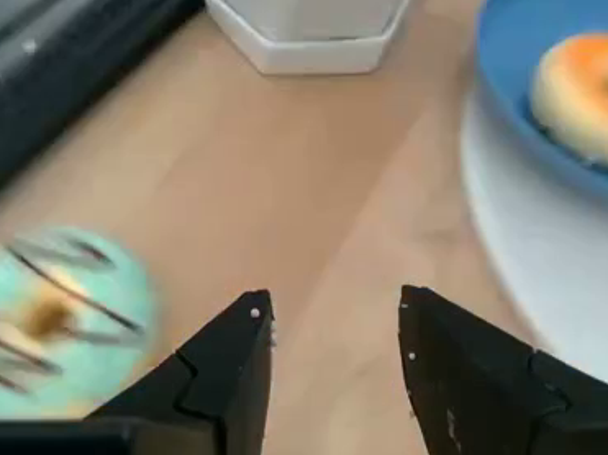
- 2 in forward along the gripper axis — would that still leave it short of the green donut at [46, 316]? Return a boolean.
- true
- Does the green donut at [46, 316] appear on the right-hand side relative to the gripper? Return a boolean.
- false
